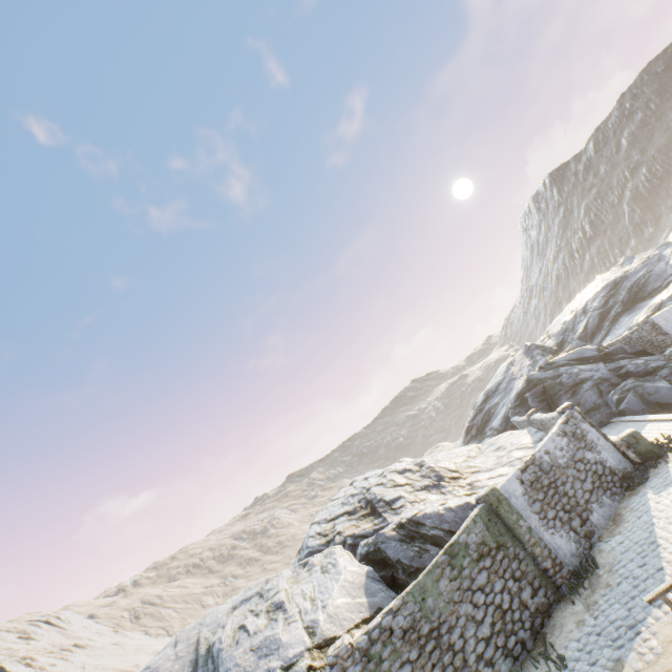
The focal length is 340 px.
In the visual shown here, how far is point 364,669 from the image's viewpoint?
805cm

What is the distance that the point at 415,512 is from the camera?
44.8 ft

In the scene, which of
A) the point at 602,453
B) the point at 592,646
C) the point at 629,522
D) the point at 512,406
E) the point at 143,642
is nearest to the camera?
the point at 592,646

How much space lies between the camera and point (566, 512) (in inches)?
446

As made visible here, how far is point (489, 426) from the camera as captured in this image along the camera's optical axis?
29.7m

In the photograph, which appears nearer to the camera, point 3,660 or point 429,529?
point 429,529

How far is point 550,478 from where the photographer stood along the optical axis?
12.0 meters

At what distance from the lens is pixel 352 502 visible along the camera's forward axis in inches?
819

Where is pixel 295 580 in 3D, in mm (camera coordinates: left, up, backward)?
(1586, -9576, -13180)

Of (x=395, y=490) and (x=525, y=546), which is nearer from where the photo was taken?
(x=525, y=546)

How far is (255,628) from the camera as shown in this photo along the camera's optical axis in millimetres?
10695

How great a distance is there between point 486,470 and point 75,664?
126ft

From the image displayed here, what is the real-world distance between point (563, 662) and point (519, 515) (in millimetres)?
3614

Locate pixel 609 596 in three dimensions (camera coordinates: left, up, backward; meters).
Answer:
(-6.98, -6.66, -8.58)

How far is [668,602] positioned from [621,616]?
2.79 meters

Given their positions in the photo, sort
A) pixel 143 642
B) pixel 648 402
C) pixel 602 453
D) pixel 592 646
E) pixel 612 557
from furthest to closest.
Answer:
pixel 143 642
pixel 648 402
pixel 602 453
pixel 612 557
pixel 592 646

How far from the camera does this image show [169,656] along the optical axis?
12.2 m

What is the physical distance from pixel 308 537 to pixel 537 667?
42.8 ft

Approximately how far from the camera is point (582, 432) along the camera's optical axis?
1336 centimetres

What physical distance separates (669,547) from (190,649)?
15591 mm

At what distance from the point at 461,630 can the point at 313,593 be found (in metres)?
4.96

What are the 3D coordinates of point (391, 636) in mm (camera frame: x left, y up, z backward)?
(-1405, -7666, -8562)

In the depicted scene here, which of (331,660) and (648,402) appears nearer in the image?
(331,660)
